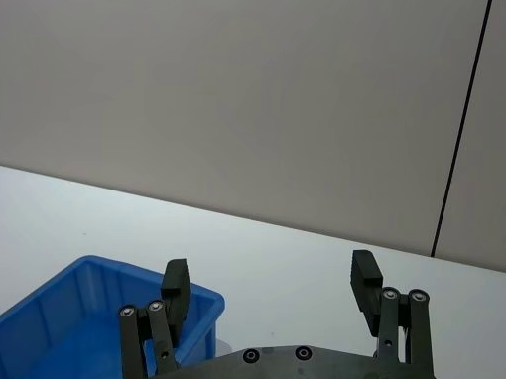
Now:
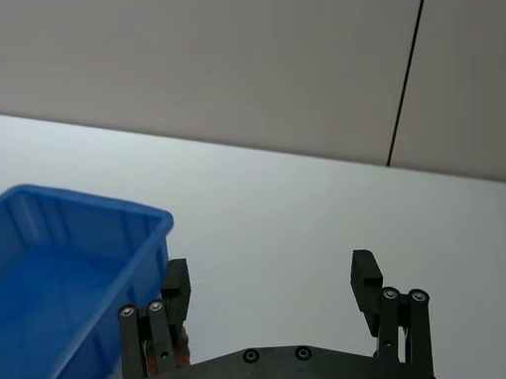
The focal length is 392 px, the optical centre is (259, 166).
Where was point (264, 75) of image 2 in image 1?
[312, 162]
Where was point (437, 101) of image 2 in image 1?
[482, 196]
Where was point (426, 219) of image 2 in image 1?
[473, 317]
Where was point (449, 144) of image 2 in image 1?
[496, 238]
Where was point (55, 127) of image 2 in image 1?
[115, 196]
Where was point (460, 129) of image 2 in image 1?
out of view
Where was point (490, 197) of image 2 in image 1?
out of view
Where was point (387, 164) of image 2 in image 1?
[431, 254]
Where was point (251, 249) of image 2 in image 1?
[294, 335]
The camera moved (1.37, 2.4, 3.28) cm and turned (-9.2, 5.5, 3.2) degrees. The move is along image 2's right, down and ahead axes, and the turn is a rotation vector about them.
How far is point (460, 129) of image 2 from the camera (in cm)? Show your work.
In image 1: out of view, so can't triangulate
Depth ≈ 51.4 cm
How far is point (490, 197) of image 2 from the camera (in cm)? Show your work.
In image 1: out of view, so can't triangulate
Depth ≈ 49.5 cm
